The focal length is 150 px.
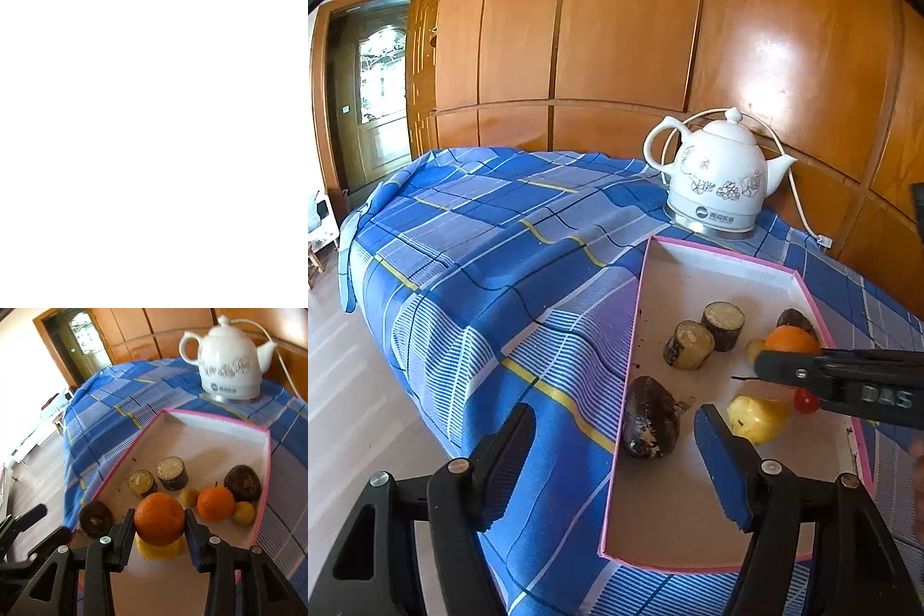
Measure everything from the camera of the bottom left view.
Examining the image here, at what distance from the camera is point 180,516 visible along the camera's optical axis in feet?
0.32

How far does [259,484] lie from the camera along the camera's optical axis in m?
0.13

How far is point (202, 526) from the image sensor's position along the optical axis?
0.290 ft

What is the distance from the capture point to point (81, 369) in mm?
3092

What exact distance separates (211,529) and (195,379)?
38.9 cm

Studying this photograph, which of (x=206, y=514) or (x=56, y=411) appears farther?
(x=56, y=411)

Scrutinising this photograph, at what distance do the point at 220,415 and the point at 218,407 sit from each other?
0.03 metres

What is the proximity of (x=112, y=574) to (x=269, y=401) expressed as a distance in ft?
1.46

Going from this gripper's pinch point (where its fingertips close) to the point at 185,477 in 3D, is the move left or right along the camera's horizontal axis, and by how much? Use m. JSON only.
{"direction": "right", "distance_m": 0.033}

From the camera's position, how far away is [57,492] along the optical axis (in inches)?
43.57

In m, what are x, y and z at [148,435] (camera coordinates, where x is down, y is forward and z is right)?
(-0.044, 0.241, -0.009)

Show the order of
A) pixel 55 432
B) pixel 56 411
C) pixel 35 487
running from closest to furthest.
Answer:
1. pixel 35 487
2. pixel 56 411
3. pixel 55 432

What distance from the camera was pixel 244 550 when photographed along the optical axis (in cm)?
6.3

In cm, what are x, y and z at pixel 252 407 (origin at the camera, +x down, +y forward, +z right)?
(-11.9, 24.0, 20.4)

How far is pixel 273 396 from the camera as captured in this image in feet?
0.83

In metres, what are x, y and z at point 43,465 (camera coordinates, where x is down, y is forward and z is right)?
(0.009, 1.489, -1.431)

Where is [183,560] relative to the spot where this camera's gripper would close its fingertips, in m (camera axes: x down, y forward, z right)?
(0.059, 0.002, 0.025)

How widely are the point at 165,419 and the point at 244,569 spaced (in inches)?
9.90

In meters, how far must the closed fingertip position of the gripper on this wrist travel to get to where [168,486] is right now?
0.06

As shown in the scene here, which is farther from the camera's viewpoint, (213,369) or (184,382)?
(184,382)

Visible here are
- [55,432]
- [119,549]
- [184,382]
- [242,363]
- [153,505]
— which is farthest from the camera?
[55,432]

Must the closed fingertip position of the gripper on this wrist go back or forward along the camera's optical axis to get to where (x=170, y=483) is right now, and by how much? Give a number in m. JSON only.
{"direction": "forward", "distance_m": 0.043}

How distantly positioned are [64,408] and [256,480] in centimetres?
221.1

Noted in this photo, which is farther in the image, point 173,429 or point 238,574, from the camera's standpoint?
point 173,429

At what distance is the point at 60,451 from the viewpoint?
1511 mm

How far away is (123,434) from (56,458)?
5.246 feet

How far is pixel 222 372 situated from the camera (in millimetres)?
222
